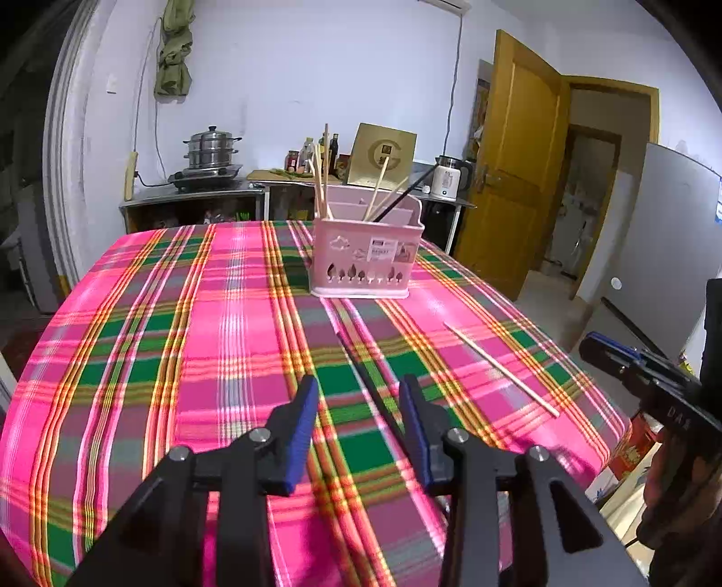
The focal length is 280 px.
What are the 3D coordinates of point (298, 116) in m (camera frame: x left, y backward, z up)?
(0.340, -1.295, 1.120)

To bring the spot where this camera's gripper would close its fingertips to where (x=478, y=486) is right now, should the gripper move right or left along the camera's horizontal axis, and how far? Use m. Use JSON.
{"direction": "right", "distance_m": 0.029}

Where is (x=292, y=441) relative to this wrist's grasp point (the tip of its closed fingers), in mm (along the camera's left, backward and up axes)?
(19, 55, -5)

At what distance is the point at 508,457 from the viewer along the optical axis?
63 mm

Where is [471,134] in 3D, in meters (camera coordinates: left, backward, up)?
(-0.807, -1.553, 1.237)

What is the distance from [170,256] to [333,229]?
328mm

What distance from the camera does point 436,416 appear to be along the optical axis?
0.280 ft

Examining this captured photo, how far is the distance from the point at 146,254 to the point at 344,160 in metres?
1.341

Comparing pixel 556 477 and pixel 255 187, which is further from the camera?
pixel 255 187

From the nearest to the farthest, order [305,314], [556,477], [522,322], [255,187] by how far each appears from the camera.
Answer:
[556,477]
[305,314]
[522,322]
[255,187]

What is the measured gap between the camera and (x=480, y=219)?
1.524 m

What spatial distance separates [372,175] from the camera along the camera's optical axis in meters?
1.206

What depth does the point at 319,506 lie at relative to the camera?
0.154 m

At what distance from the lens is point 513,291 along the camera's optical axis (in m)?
2.018

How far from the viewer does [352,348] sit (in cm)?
29.9

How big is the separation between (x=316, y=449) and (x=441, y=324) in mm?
237

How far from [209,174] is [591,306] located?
349.7cm

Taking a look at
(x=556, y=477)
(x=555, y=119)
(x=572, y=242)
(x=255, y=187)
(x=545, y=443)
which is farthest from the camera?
(x=572, y=242)

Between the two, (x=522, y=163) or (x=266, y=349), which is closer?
(x=266, y=349)

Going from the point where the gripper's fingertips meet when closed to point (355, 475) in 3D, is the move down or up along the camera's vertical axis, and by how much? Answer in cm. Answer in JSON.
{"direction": "down", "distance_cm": 8.6}

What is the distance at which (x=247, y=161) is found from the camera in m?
1.368

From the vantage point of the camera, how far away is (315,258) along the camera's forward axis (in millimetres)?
361

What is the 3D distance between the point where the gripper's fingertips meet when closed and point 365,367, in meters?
0.148

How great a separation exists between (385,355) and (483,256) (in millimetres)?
1661

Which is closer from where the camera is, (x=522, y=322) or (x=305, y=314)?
(x=305, y=314)

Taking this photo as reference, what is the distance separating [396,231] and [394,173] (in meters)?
1.035

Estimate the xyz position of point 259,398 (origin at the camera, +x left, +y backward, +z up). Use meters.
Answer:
(0.085, -0.223, -0.077)
